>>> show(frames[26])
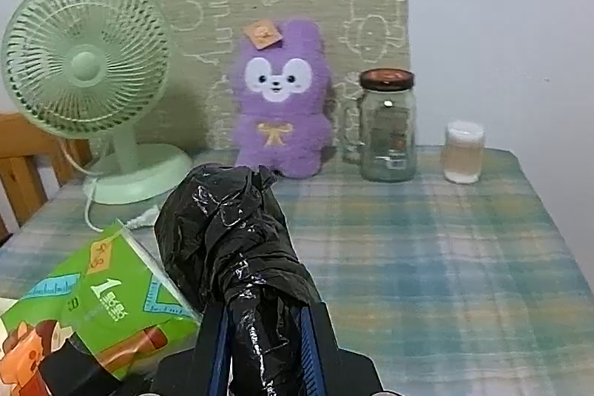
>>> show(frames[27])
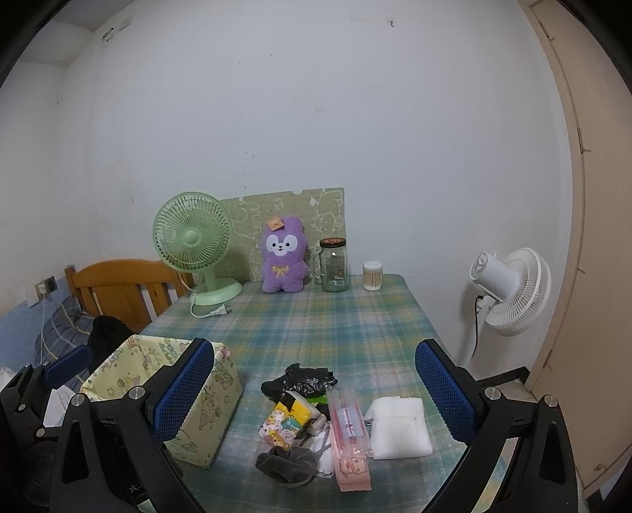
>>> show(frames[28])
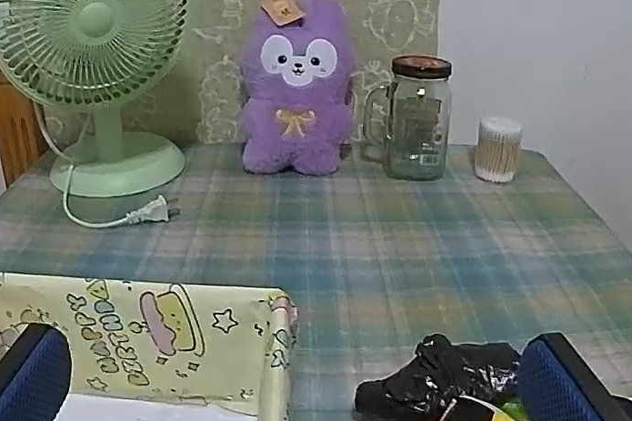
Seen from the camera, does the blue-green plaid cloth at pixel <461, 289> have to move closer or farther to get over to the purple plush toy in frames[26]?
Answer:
farther
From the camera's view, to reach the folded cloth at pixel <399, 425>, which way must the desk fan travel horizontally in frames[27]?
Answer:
right
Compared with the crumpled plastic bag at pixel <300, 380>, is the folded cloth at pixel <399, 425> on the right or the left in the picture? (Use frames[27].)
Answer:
right
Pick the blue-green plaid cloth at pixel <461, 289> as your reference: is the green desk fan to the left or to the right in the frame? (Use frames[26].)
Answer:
left
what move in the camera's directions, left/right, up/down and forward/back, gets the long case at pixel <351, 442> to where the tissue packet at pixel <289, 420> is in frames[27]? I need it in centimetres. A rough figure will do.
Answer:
left: 7 cm, then up: 2 cm, then forward: 2 cm
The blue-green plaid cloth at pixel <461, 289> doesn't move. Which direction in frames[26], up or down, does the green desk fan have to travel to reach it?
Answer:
down
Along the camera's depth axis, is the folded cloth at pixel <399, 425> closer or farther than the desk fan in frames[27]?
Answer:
closer
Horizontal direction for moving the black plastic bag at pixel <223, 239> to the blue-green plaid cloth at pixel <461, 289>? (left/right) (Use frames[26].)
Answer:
right
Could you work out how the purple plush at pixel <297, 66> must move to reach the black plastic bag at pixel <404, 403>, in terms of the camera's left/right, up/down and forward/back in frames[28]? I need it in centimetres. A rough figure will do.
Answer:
right: 5 cm, then down: 25 cm, then back: 36 cm
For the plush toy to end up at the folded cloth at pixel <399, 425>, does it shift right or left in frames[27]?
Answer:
right
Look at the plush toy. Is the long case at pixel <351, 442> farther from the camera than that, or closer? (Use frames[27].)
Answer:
closer
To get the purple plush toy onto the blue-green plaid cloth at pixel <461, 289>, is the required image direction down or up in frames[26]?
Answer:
down
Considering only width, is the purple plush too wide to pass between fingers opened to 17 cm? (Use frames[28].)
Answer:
no
